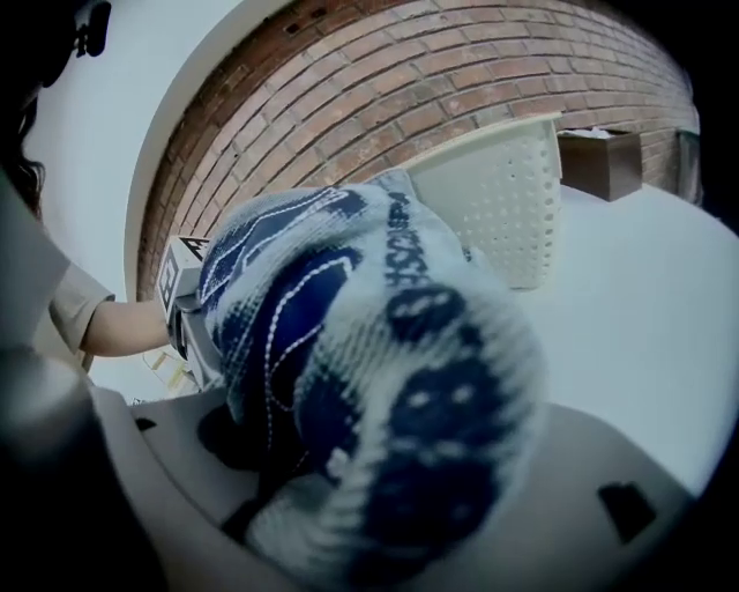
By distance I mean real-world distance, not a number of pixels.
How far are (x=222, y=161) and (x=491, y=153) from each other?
65.0 cm

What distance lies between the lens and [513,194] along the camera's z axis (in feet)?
0.716

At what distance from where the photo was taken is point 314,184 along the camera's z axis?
0.396 metres

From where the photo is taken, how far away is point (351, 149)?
0.341 meters

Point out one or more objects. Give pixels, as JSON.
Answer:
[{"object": "blue-and-white patterned knit", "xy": [381, 348]}]

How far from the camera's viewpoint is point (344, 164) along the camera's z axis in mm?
364

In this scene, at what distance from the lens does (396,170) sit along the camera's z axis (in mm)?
316

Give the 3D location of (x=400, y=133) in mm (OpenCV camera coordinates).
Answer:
(83, -370, 311)

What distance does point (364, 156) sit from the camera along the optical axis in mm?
350

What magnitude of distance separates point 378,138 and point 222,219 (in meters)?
0.525

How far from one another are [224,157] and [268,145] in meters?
0.153

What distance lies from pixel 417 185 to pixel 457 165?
90 millimetres

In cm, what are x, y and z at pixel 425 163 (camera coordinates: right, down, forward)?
(11.8, -25.2, 27.8)

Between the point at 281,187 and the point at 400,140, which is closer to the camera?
the point at 400,140

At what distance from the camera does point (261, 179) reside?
15.17 inches

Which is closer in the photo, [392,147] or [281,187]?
[392,147]

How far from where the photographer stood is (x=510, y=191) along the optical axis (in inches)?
8.57

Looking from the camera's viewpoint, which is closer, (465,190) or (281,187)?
(465,190)
